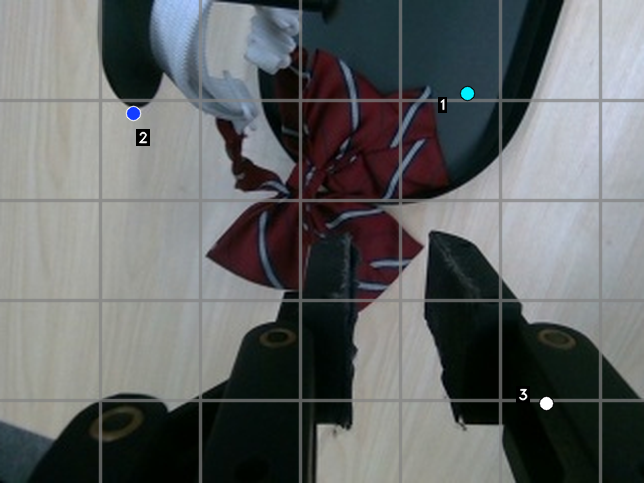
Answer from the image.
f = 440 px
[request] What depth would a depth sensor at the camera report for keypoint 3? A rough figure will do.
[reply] 6 cm
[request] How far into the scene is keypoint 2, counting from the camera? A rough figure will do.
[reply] 30 cm
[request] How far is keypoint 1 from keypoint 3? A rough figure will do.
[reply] 23 cm
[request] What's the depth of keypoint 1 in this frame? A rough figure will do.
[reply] 25 cm
